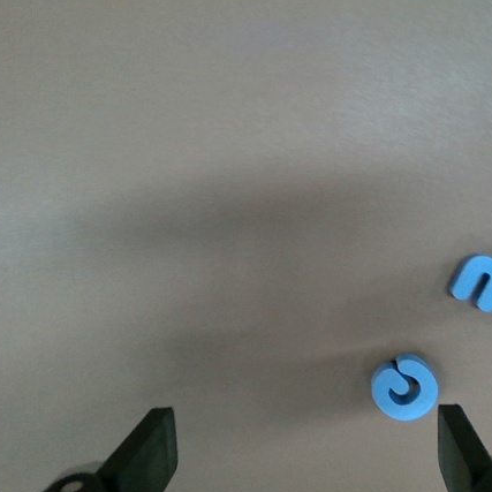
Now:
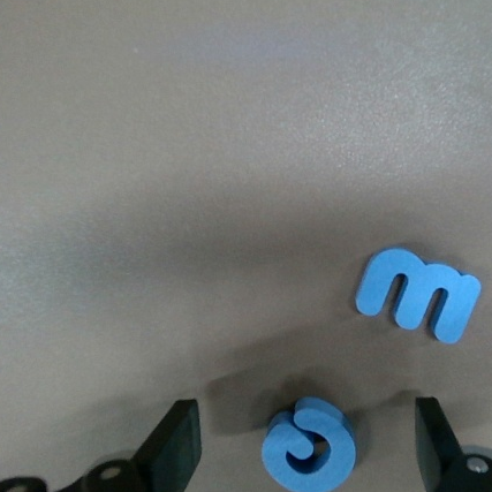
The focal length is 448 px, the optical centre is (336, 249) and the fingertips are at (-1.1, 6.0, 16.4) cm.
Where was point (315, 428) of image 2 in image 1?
[412, 374]
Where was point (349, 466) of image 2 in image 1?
[433, 400]
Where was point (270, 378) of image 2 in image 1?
[380, 337]
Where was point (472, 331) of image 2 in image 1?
out of view
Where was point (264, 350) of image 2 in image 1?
[380, 317]
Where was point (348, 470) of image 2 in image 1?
[432, 403]
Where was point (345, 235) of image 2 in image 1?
[444, 240]
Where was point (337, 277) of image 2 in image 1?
[436, 270]
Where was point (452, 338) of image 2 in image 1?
out of view
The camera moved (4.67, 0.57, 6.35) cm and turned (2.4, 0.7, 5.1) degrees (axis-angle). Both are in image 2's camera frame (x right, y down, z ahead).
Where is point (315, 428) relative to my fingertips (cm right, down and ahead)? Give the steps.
Match in image 1: (412, 374)
Lens distortion: small
Corrected for the turn = (412, 374) rotated by (-2.4, -0.7, -5.1) degrees = (419, 387)
Parallax in x = 419 − 315 = 104 px
Pixels from centre = 419 − 336 = 83 px
Depth = (focal length × move right − pixels from centre × move ahead) ÷ parallax = (448 × 4.67 − 83 × 6.35) ÷ 104 = (2092.16 − 527.05) ÷ 104 = 1565.11 ÷ 104 = 15.0 cm
Right of the camera = (x − centre x) × depth ÷ focal length = (315 − 336) × 15.0 ÷ 448 = -0.7 cm
Down from the camera = (y − centre y) × depth ÷ focal length = (428 − 249) × 15.0 ÷ 448 = 6.0 cm
From the fingertips = (right, down, depth) − fingertips = (-0.7, 6.0, 15.0) − (-1.1, 6.0, 16.4) = (0.4, 0.0, -1.4) cm
Would closing now pinch that exact spot? yes
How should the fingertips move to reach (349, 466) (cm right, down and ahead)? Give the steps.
Match in image 1: (433, 400)
Lens distortion: small
Corrected for the turn = (433, 400) rotated by (-2.4, -0.7, -5.1) degrees = (443, 412)
Parallax in x = 443 − 349 = 94 px
Pixels from centre = 443 − 336 = 107 px
Depth = (focal length × move right − pixels from centre × move ahead) ÷ parallax = (448 × 4.67 − 107 × 6.35) ÷ 94 = (2092.16 − 679.45) ÷ 94 = 1412.71 ÷ 94 = 15.0 cm
Right of the camera = (x − centre x) × depth ÷ focal length = (349 − 336) × 15.0 ÷ 448 = 0.4 cm
Down from the camera = (y − centre y) × depth ÷ focal length = (466 − 249) × 15.0 ÷ 448 = 7.3 cm
From the fingertips = (right, down, depth) − fingertips = (0.4, 7.3, 15.0) − (-1.1, 6.0, 16.4) = (1.5, 1.3, -1.4) cm
Would closing now pinch that exact spot? maybe
